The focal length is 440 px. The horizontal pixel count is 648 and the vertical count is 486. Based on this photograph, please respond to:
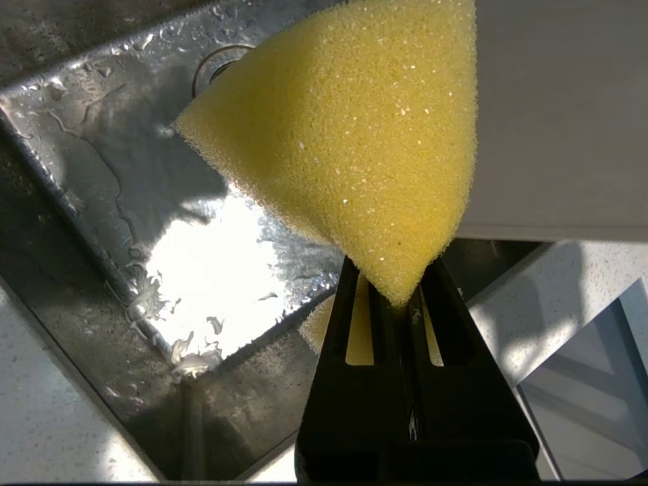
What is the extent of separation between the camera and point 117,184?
1.718ft

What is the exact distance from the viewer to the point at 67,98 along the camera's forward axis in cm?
50.2

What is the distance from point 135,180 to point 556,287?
487 mm

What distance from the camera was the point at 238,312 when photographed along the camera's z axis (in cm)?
54.8

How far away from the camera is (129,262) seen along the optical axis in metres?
0.52

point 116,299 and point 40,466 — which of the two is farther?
point 116,299

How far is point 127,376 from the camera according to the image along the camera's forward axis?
0.51m

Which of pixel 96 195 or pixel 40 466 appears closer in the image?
pixel 40 466

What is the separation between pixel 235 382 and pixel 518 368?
0.33 m

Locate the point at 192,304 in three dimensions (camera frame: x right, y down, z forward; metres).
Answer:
(-0.156, 0.074, 0.536)

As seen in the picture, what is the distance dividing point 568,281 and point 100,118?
0.55 meters

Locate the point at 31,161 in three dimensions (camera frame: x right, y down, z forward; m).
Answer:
(-0.311, -0.087, 0.487)

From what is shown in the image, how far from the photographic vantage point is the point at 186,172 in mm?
544

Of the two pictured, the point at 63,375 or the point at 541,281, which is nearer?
the point at 63,375

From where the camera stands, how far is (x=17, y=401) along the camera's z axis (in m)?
0.29

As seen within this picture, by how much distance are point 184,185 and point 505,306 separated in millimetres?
391

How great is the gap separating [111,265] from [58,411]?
241mm

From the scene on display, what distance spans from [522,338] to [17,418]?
416 mm

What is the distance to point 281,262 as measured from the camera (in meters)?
0.57

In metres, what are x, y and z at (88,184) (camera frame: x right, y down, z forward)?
(-0.267, -0.066, 0.516)

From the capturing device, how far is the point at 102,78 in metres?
0.51
